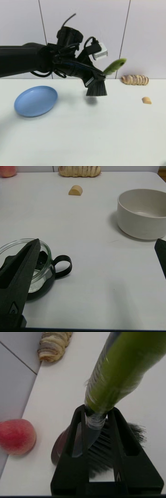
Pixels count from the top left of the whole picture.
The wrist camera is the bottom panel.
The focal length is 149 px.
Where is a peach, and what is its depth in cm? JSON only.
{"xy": [15, 436], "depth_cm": 27.0}
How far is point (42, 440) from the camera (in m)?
0.335
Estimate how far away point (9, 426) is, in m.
0.271
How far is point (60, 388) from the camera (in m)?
0.357
